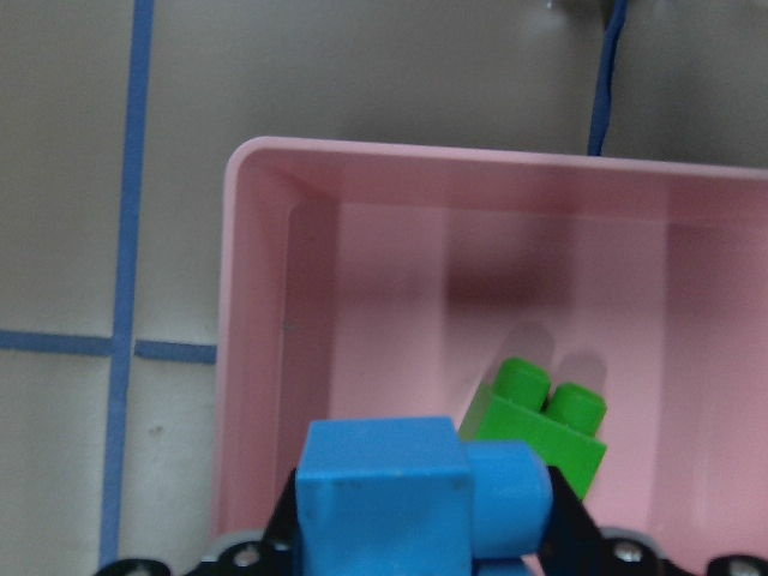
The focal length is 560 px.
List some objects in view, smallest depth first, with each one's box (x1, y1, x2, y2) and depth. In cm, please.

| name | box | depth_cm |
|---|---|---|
| green toy block | [460, 358, 606, 498] | 27.7 |
| pink plastic bin | [214, 138, 768, 571] | 29.7 |

